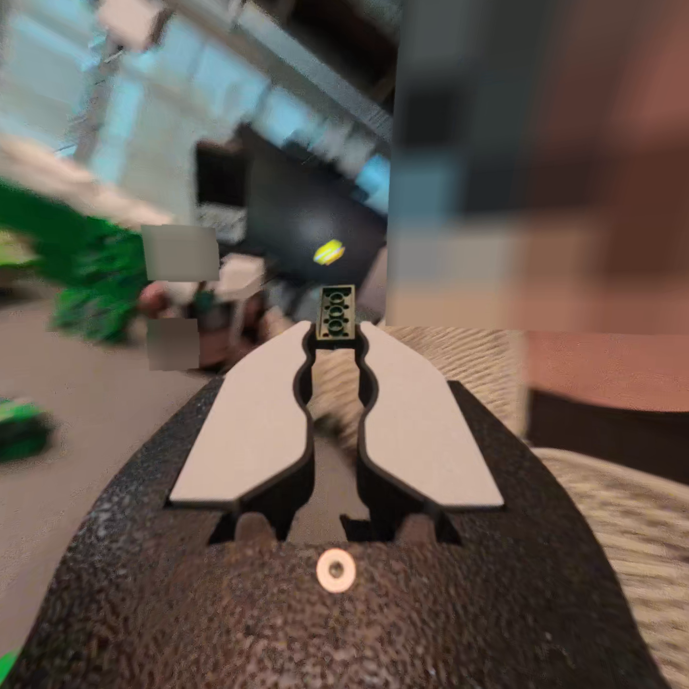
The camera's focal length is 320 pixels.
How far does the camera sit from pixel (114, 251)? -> Pixel (114, 251) sits about 38.5 cm away.
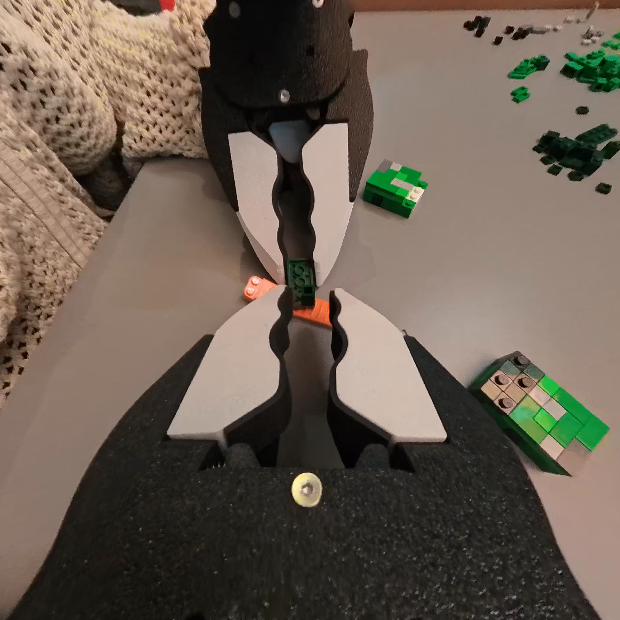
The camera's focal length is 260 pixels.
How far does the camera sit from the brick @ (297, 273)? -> The brick @ (297, 273) sits about 16.6 cm away.
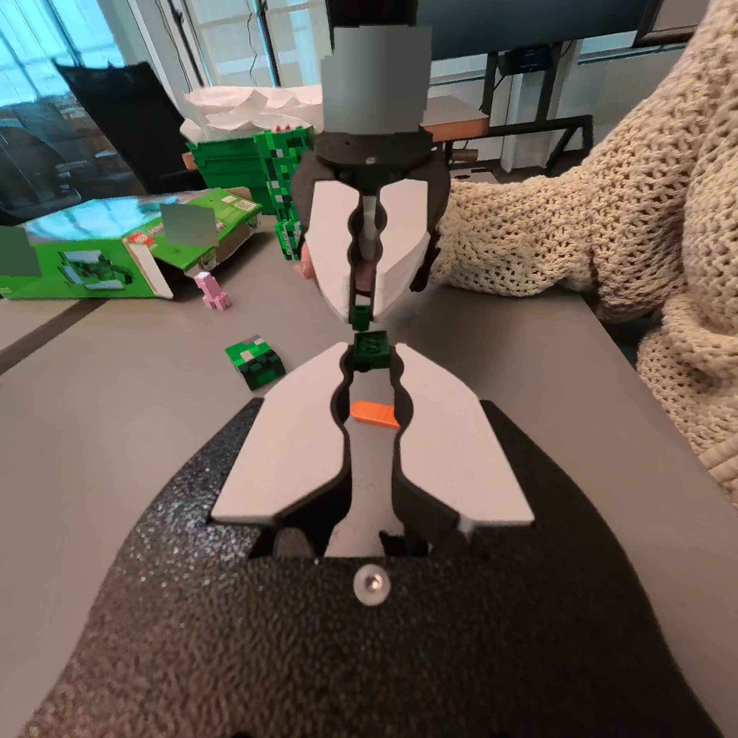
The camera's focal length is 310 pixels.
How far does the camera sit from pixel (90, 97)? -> Pixel (90, 97) sits about 97.2 cm away.
